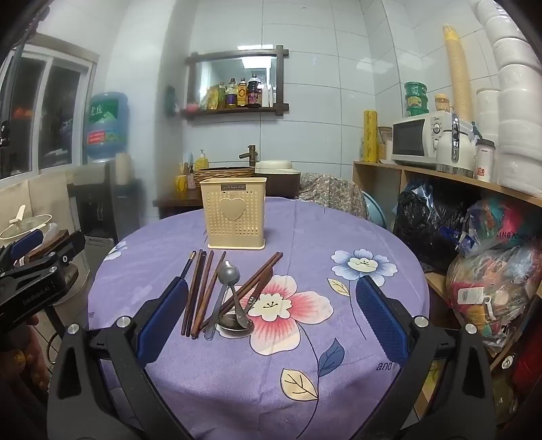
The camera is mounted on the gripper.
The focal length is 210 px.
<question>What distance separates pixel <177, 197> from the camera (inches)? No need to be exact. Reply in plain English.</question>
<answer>It's 44 inches away.</answer>
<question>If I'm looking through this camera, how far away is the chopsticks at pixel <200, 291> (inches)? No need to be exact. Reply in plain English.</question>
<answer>It's roughly 12 inches from the lens.</answer>
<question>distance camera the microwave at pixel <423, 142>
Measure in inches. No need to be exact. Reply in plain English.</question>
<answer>About 28 inches from the camera.</answer>
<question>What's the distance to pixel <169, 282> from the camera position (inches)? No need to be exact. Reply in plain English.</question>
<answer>Pixel <169, 282> sits about 13 inches away.</answer>
